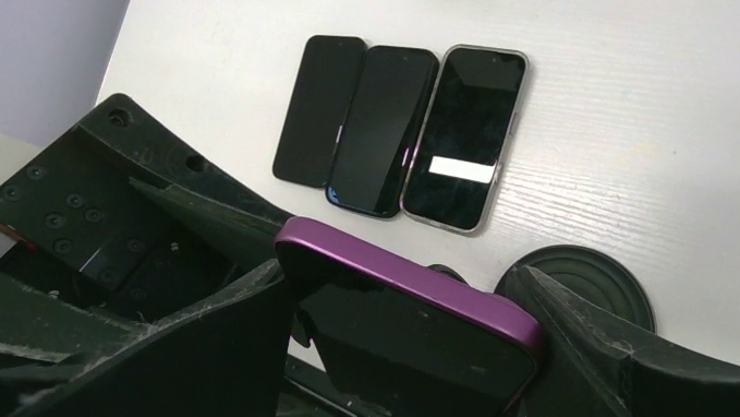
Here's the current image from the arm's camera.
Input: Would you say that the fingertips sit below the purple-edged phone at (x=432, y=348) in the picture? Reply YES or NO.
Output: NO
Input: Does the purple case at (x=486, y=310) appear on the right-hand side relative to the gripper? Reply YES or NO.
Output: YES
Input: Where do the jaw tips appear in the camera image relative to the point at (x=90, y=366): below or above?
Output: above
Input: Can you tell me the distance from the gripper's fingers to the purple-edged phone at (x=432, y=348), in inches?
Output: 1.4 inches
